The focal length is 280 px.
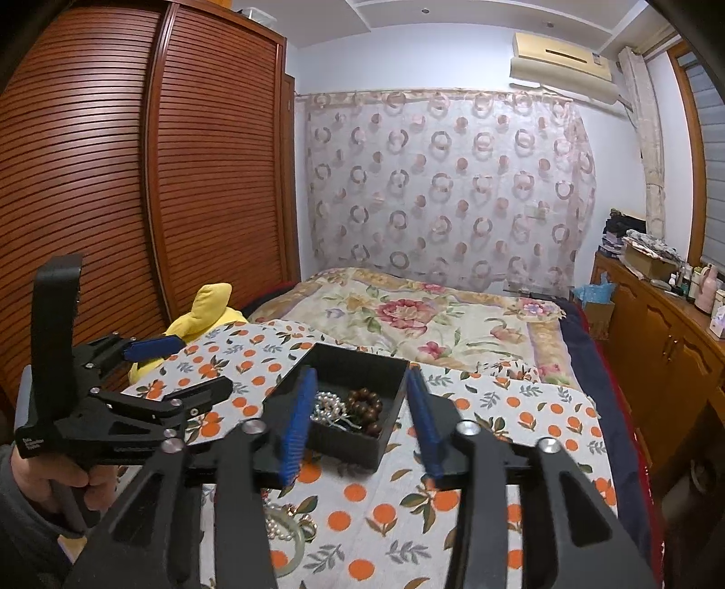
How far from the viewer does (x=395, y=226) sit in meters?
2.111

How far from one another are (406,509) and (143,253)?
0.974 m

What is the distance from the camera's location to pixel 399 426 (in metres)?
0.308

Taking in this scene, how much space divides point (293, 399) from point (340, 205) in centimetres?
227.8

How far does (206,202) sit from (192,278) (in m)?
0.292

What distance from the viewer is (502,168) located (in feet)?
5.395

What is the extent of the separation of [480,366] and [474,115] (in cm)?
180.5

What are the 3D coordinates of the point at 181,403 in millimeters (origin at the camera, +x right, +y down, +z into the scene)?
(-105, 56, 131)

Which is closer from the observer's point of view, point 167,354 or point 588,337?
point 167,354

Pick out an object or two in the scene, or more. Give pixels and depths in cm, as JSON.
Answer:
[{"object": "wooden wardrobe", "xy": [135, 181], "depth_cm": 60.4}]

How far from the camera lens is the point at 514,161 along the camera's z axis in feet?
5.205

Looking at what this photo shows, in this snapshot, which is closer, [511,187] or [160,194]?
[160,194]

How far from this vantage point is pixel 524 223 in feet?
5.682

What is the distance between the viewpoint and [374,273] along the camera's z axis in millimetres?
1566

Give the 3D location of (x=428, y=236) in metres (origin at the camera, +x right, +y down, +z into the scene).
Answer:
(0.515, -0.536, 2.053)

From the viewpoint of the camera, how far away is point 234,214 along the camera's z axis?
1.041m

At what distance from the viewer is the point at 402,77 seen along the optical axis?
160.1cm

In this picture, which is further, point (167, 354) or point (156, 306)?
point (156, 306)
